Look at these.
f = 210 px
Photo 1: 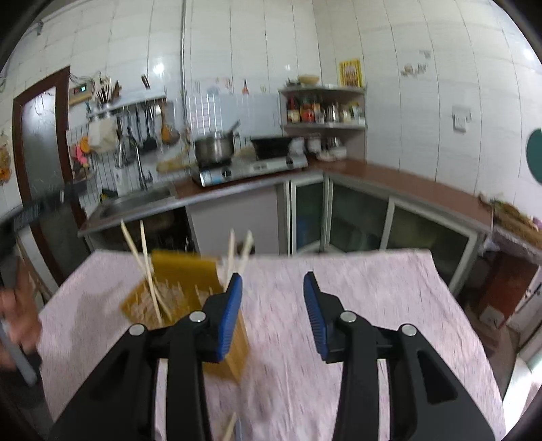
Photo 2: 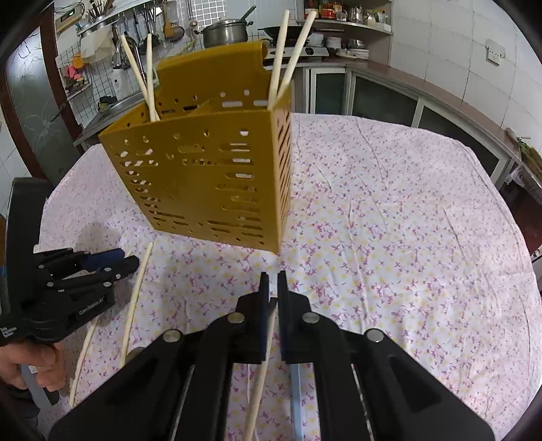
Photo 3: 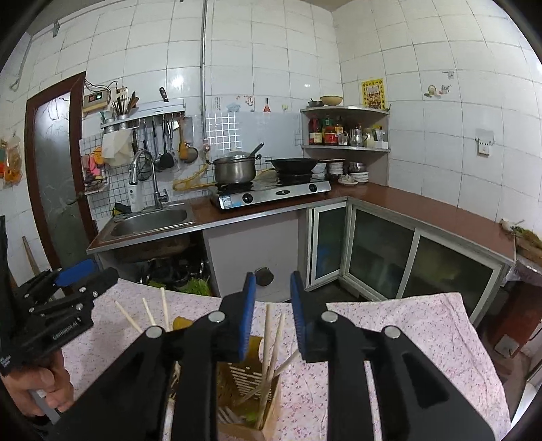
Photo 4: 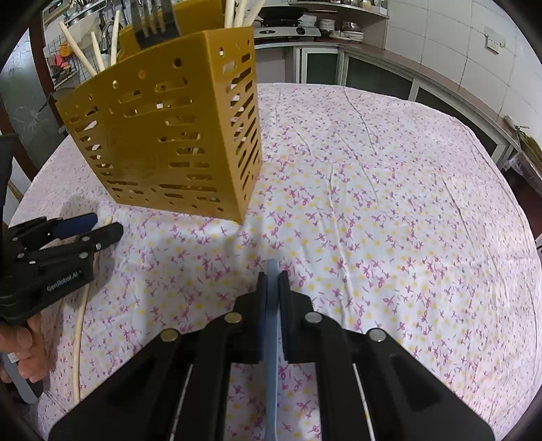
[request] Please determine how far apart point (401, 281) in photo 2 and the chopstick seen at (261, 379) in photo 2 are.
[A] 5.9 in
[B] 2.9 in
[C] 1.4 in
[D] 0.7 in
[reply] [A]
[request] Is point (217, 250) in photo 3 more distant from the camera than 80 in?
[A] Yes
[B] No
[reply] [B]
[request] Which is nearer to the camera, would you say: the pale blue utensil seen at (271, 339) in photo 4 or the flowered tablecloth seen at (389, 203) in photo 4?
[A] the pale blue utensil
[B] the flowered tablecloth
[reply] [A]
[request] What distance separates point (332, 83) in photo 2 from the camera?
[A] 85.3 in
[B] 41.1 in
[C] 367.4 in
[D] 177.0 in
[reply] [B]
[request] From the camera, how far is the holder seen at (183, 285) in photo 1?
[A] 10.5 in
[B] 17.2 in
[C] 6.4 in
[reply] [A]
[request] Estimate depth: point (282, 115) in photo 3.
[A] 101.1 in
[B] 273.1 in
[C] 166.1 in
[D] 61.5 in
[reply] [D]
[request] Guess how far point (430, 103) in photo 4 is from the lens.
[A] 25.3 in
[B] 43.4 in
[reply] [A]
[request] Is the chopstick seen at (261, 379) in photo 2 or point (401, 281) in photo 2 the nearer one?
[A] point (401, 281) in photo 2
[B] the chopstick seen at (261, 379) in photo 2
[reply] [B]
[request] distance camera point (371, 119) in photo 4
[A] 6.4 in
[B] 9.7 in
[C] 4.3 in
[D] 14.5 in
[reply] [B]
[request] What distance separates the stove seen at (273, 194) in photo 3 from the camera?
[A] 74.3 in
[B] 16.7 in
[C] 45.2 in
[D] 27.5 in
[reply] [C]
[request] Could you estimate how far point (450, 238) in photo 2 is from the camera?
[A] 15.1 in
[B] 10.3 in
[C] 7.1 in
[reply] [C]
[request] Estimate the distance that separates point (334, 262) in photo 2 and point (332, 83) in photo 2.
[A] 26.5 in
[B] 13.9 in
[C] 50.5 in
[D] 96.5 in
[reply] [C]
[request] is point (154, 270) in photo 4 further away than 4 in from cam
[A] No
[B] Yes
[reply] [B]
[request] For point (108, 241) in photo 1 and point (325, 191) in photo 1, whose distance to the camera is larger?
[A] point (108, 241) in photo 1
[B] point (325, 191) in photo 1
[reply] [B]
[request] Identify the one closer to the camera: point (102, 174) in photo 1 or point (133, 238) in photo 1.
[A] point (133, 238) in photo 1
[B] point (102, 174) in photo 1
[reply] [A]
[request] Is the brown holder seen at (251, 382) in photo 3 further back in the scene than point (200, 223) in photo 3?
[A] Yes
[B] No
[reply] [B]
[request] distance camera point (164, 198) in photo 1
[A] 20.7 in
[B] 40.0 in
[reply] [B]
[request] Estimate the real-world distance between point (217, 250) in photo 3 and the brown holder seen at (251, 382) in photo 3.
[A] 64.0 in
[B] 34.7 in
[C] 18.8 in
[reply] [B]
